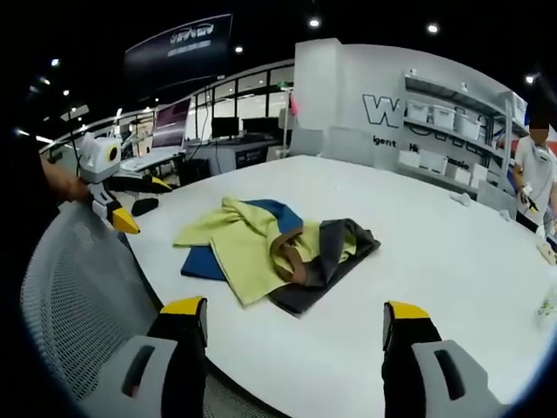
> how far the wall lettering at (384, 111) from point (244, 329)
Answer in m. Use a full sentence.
As the crow flies, the wall lettering at (384, 111) to point (244, 329) is 2.918 m.
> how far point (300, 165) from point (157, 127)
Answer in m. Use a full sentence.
As the crow flies, point (300, 165) to point (157, 127) is 0.821 m.
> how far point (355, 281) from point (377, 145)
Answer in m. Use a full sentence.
As the crow flies, point (355, 281) to point (377, 145) is 2.700 m.
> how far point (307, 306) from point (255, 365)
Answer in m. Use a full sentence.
As the crow flies, point (307, 306) to point (255, 365) is 0.097 m.
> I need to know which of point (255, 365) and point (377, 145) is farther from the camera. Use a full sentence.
Comparing point (255, 365) with point (377, 145), the object at greater depth is point (377, 145).
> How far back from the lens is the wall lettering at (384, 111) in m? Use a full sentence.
The wall lettering at (384, 111) appears at a camera distance of 2.093 m.
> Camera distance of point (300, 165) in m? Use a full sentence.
Point (300, 165) appears at a camera distance of 0.967 m.
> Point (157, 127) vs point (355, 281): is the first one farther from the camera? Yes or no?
yes
